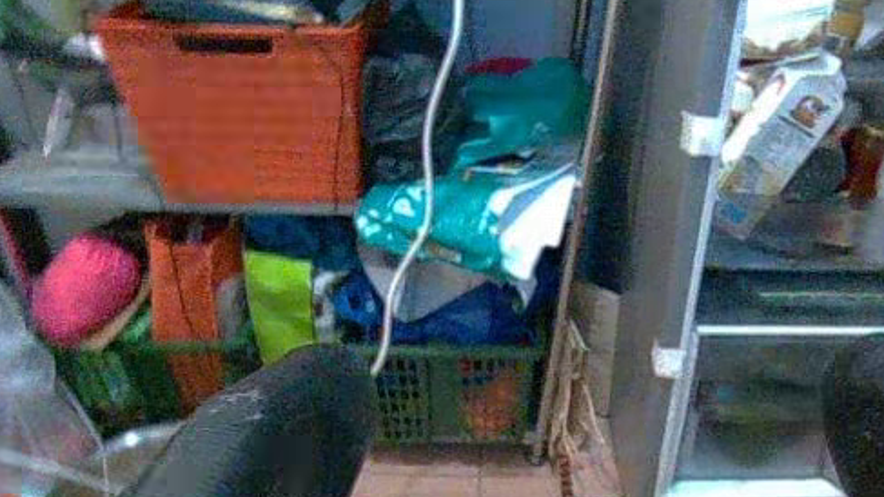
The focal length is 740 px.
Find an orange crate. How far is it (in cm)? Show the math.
Location: (244, 111)
Opposite edges: (126, 101), (360, 116)
Size in pixels = sqrt((360 - 126)^2 + (116 - 101)^2) = 234 px
Real size ≈ 24.5 cm
Depth = focal length * real size / size in pixels = 740 * 24.5 / 234 = 77.5 cm
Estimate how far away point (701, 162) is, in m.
0.681
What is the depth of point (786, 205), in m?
0.861
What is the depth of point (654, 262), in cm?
81.2
